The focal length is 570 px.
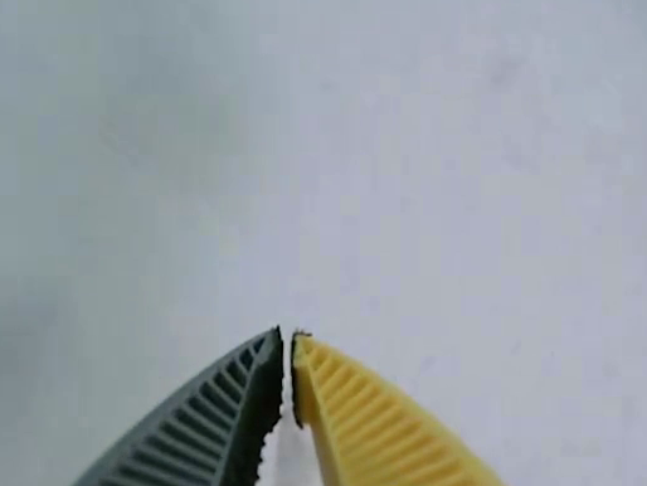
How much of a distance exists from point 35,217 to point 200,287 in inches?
3.11

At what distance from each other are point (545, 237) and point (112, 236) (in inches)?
7.48

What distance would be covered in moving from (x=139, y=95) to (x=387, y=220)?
12.6 cm

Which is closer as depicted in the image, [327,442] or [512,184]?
[327,442]

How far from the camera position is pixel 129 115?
25.6cm

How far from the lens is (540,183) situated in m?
0.255

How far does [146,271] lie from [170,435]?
0.526ft

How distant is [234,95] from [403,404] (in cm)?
19.2

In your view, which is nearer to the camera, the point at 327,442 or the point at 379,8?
the point at 327,442

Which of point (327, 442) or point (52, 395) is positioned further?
point (52, 395)

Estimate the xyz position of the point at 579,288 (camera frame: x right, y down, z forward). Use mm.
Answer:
(111, 20, 248)

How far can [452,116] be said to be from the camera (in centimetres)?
25.9

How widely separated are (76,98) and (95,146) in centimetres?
2.4

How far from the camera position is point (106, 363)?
0.791ft

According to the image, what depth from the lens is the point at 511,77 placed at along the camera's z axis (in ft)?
0.861

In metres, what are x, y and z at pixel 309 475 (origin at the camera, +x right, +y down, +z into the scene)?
(-0.006, 0.095, 0.234)

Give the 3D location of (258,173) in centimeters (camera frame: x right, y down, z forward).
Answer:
(-2.9, -3.1, 25.3)

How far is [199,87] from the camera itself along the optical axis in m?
0.259

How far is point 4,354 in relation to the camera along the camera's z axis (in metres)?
0.240

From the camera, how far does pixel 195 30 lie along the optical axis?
0.263 metres

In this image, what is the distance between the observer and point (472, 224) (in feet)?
0.824
